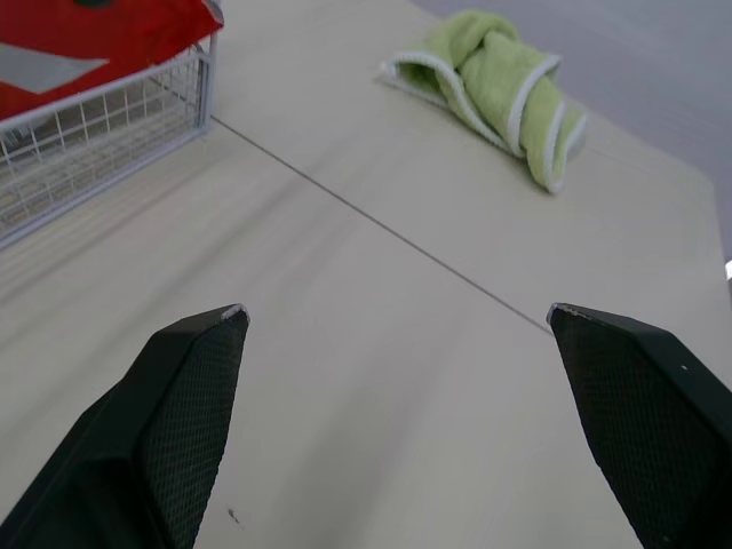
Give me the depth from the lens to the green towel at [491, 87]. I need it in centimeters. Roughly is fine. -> That's 39 cm.
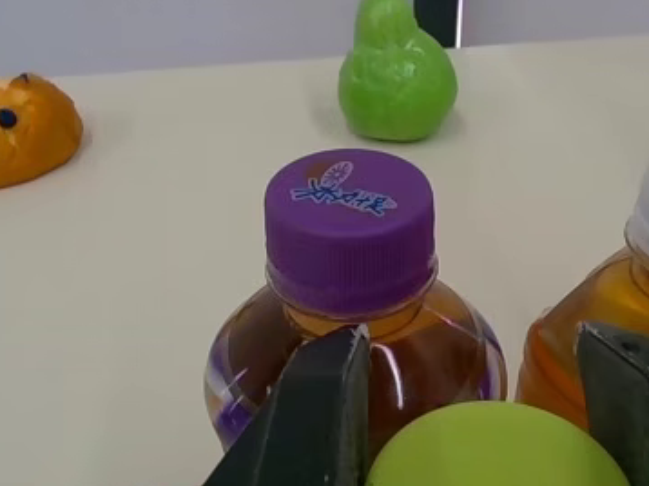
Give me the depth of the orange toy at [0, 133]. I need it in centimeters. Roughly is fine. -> That's 42 cm.
